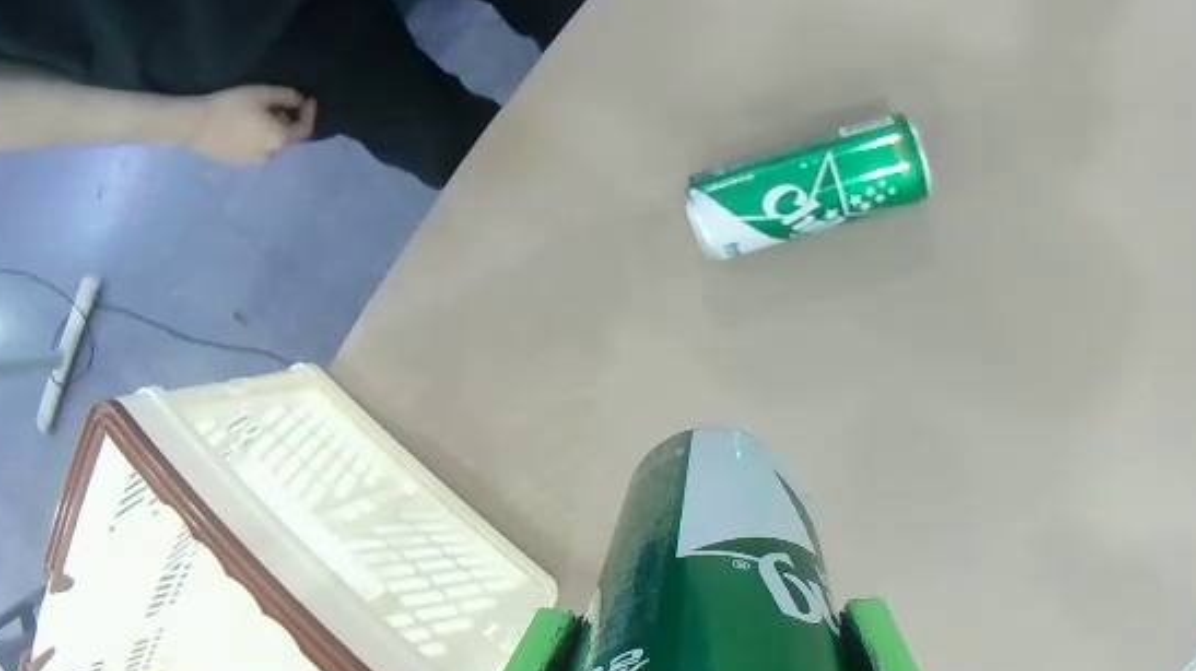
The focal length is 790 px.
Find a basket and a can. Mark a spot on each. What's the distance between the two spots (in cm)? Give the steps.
Basket: pixel (270, 582), depth ~ 33.5 cm
Can: pixel (746, 208), depth ~ 41.7 cm
Offset in the image plane ~ 29.8 cm
Depth offset = 41.7 - 33.5 = 8.2 cm
Total distance = sqrt(offset in the image plane**2 + depth offset**2) = sqrt(29.8**2 + 8.2**2) = 30.9 cm
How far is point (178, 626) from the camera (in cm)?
59.8
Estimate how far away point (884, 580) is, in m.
0.480
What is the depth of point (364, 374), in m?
0.530
